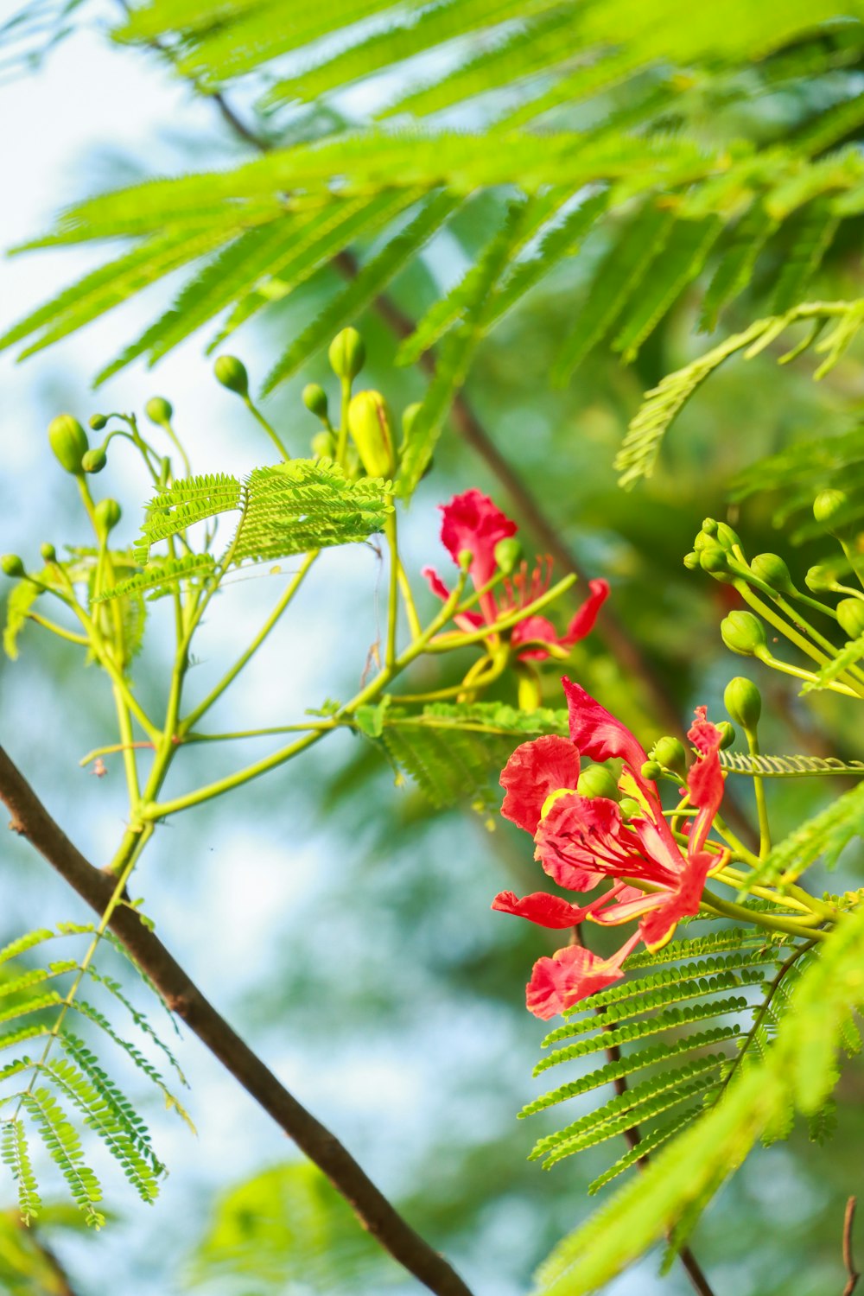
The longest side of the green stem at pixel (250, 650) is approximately 5.8cm.
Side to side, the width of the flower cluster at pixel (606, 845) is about 5.6cm.
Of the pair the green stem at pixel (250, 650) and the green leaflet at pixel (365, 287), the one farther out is the green stem.
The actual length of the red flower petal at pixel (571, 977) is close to 2.6cm.
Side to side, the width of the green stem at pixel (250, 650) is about 0.2cm.
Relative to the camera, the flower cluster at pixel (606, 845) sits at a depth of 37.8cm.
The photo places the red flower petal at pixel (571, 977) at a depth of 38.0cm.
